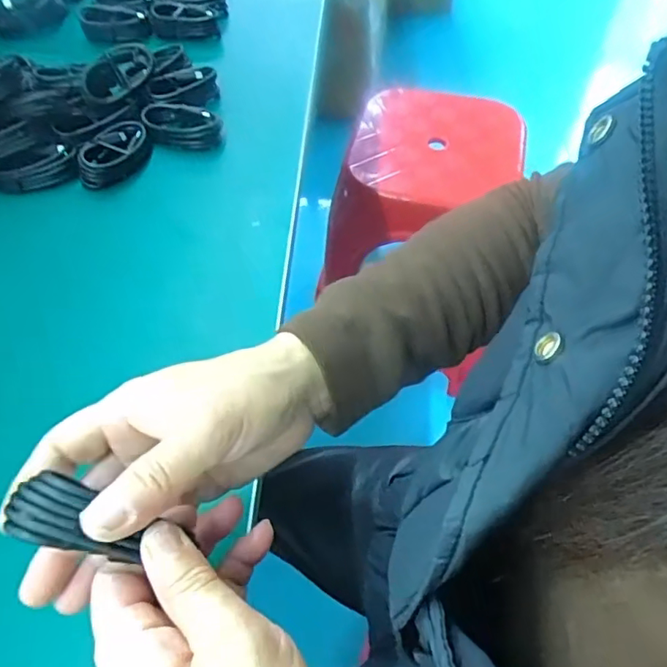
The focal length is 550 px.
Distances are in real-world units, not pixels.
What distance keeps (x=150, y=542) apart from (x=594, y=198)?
0.203 m

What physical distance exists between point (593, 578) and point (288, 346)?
15.5 centimetres

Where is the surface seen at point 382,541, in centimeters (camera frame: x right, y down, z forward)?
(3.7, 15.7, 41.9)

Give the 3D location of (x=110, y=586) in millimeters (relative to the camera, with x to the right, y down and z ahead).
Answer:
(-85, 96, 212)

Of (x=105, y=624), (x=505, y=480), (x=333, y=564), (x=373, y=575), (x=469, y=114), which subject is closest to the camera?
(x=505, y=480)

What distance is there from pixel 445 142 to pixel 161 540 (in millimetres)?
841

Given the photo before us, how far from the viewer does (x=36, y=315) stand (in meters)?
0.484

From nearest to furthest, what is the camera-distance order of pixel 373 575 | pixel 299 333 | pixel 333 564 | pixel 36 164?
pixel 299 333 → pixel 373 575 → pixel 36 164 → pixel 333 564

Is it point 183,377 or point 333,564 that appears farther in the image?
point 333,564

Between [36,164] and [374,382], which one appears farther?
[36,164]

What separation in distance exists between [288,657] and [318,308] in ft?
0.522

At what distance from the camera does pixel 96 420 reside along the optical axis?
24.5 centimetres

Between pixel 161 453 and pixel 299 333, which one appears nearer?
pixel 161 453

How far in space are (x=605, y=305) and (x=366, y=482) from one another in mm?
387

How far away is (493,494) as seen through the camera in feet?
0.584

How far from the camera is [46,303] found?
1.586 ft

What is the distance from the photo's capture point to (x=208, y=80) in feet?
1.744

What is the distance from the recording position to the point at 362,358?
284 mm

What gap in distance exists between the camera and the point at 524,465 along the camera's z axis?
0.175 metres

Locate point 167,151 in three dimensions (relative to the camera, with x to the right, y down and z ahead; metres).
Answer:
(-0.149, -0.163, 0.499)

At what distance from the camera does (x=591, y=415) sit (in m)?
0.165

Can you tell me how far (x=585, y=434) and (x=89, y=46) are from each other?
632mm

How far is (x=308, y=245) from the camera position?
3.908ft
